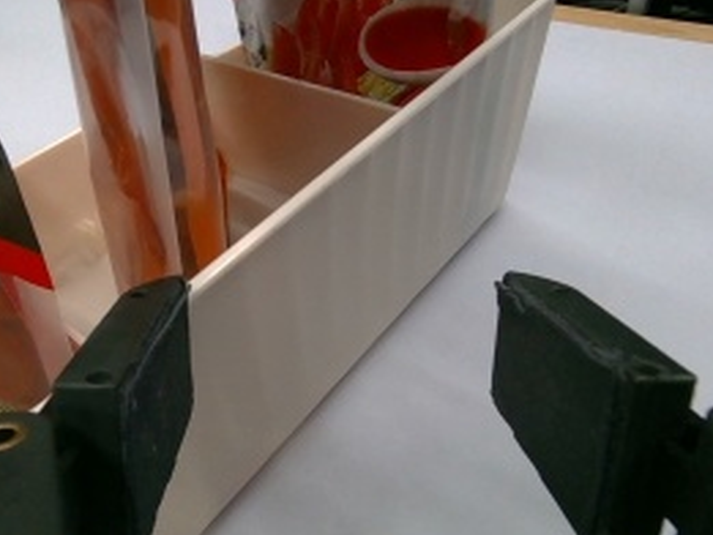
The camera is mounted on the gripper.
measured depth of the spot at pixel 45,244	224 millimeters
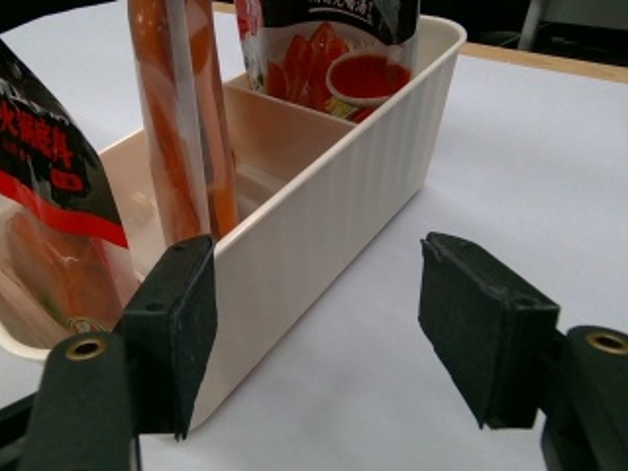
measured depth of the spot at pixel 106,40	487 millimeters
